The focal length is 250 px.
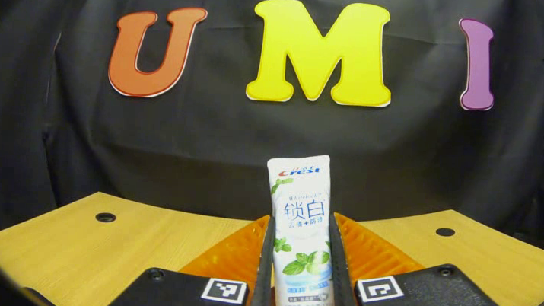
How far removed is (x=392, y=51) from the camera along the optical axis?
486 mm

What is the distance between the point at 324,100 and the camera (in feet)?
1.716

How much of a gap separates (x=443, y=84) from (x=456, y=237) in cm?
44.1

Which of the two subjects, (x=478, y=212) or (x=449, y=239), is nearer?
(x=449, y=239)

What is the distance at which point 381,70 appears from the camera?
49.8 centimetres

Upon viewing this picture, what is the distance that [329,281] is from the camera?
0.101 m

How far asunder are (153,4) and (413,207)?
97.7cm

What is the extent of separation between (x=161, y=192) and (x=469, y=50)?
923 mm

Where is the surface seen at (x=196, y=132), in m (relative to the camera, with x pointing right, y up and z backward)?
(-0.176, 0.048, -0.546)

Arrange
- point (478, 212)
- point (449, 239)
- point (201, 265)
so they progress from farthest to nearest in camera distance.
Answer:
point (478, 212)
point (449, 239)
point (201, 265)

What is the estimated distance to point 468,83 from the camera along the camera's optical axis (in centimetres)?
46.0

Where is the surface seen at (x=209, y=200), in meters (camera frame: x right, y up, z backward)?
(-0.154, -0.135, -0.578)

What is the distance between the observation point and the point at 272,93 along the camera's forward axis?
0.529 meters

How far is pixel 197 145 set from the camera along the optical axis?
55.0 cm

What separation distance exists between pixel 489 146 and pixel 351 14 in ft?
1.912

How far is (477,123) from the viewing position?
1.597 ft

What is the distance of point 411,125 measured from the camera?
1.718 ft

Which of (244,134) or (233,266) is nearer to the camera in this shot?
(233,266)

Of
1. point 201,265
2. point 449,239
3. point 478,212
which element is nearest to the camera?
point 201,265

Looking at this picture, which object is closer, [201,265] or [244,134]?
[201,265]

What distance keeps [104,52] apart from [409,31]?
837mm

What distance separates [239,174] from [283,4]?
478 mm

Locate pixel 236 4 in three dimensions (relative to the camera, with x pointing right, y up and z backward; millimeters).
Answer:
(-105, 417, -506)
